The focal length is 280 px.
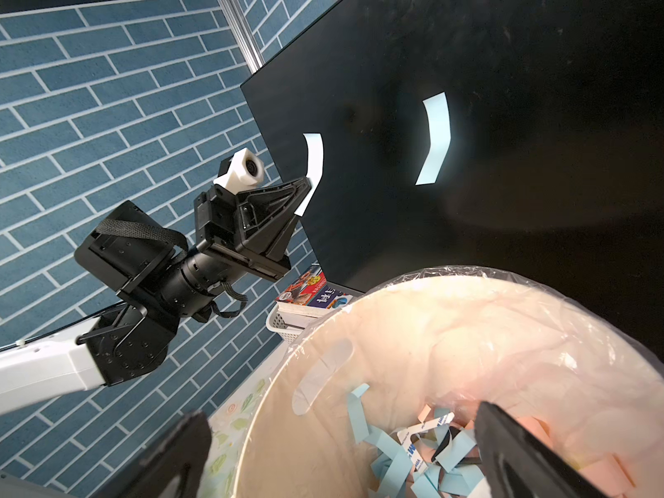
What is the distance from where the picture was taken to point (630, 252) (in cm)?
20.1

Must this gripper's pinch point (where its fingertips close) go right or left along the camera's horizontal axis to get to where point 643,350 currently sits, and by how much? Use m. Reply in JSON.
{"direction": "right", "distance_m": 0.169}

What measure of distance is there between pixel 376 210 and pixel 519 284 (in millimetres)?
180

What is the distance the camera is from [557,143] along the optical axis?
200 mm

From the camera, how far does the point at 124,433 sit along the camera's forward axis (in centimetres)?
63.0

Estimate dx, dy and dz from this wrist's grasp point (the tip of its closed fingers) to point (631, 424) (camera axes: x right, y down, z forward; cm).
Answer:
(17.9, 4.5, 7.0)

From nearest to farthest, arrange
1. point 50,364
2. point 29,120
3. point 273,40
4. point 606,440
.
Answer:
point 606,440 < point 50,364 < point 29,120 < point 273,40

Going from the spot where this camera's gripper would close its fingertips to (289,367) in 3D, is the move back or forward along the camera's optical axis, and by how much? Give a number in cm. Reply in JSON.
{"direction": "forward", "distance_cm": 17.8}

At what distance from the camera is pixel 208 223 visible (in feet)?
0.90

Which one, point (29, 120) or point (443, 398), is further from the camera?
point (29, 120)

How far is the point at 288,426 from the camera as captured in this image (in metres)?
0.26

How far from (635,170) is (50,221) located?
32.68 inches

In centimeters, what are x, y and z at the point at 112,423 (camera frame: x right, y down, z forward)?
(-49.2, 36.4, 61.6)

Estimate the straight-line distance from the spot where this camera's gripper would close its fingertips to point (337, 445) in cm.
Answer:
25.7

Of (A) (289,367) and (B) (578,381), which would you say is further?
(A) (289,367)

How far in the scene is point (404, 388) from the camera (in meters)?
0.34

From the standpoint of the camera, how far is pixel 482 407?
86 millimetres

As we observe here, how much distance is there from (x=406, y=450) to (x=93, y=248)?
381mm

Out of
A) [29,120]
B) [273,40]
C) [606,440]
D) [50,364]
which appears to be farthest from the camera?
[273,40]

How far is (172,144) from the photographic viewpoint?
686mm

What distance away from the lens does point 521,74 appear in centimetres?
19.4

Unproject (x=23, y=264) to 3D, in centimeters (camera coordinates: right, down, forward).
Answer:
(-57.9, 2.8, 52.5)

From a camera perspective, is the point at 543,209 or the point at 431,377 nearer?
the point at 543,209

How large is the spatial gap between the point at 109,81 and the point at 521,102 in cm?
76.5

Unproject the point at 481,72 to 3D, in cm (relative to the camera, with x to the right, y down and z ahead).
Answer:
(11.1, -12.1, 21.0)

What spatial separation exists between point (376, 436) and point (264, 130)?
0.43 m

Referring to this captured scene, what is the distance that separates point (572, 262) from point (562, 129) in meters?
0.10
